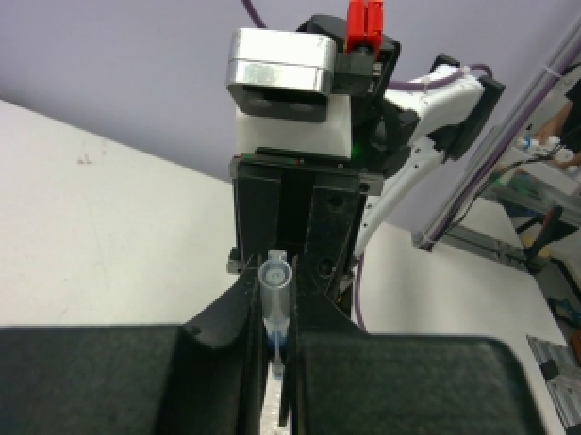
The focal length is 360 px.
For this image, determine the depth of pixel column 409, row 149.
Somewhere near 31 centimeters.

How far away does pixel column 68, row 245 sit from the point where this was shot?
Roughly 55 centimeters from the viewpoint.

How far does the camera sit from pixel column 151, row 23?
The depth is 66 centimeters.

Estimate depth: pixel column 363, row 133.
Depth: 28 centimeters.

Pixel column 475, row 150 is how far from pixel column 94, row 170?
Best guess: 75 centimeters.

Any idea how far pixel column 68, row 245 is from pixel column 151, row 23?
About 43 centimeters.

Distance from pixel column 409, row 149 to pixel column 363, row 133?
It's about 5 centimeters.

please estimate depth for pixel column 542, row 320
About 76 centimeters.

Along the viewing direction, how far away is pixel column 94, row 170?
Roughly 68 centimeters.

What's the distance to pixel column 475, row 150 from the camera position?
69 centimeters.

